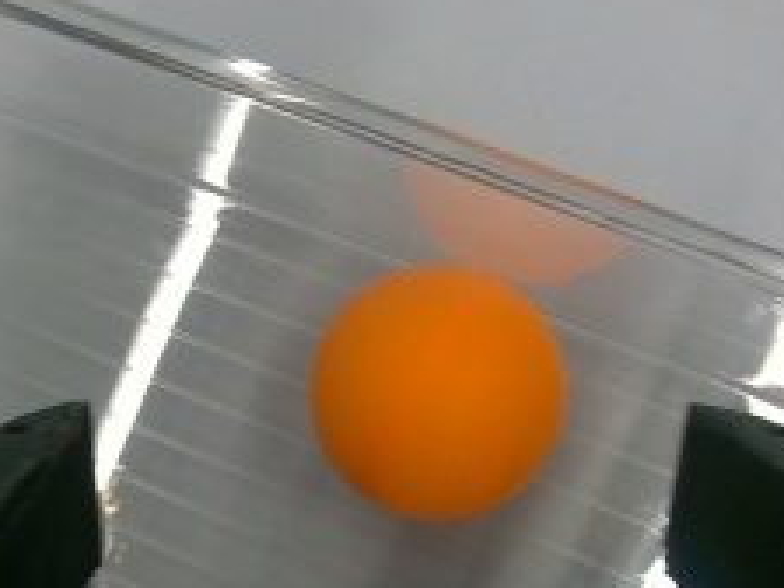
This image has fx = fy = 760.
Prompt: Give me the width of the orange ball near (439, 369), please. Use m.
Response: approximately 0.039 m

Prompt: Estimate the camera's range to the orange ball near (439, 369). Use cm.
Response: approximately 11.1 cm

